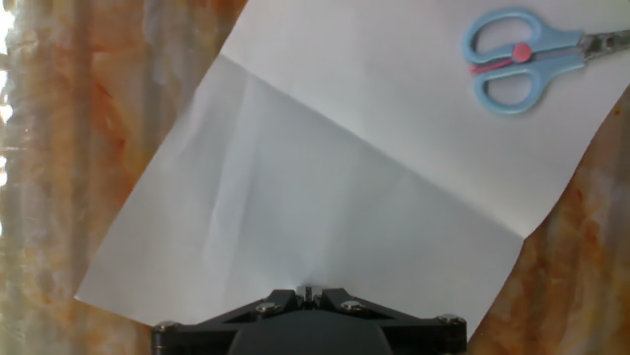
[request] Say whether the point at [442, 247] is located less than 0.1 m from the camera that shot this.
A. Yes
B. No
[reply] B
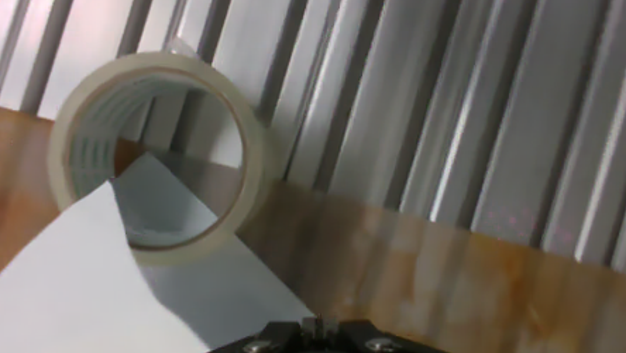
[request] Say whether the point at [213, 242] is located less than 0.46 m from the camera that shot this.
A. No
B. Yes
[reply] B
